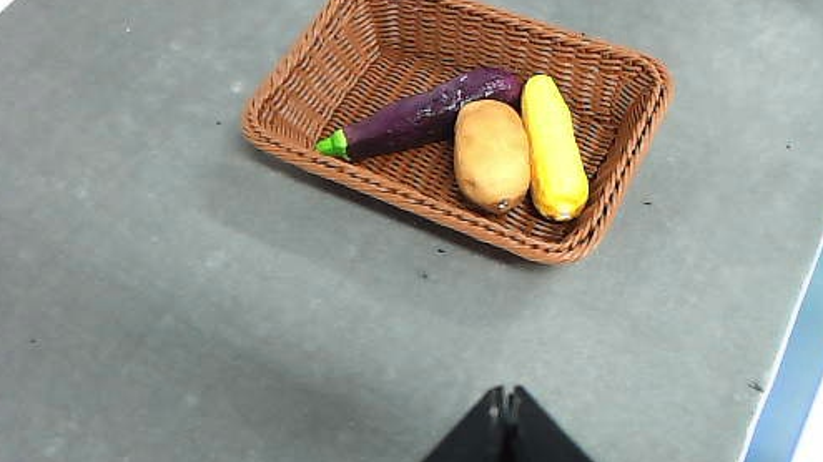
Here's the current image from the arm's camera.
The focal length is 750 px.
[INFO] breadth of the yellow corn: 0.03 m
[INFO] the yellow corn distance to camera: 0.54 m
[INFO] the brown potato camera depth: 0.55 m
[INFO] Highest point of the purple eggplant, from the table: 0.05 m
